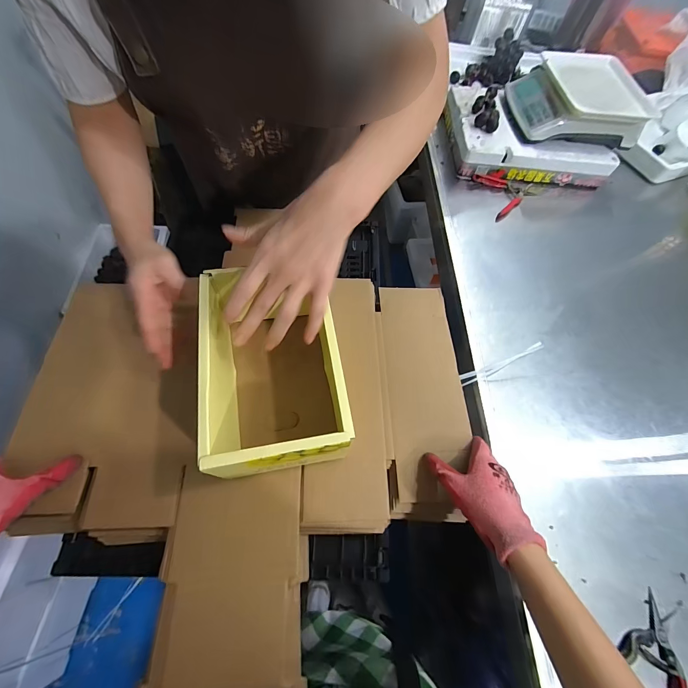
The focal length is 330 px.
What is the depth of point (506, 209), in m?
0.804
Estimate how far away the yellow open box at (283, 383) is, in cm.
39.3
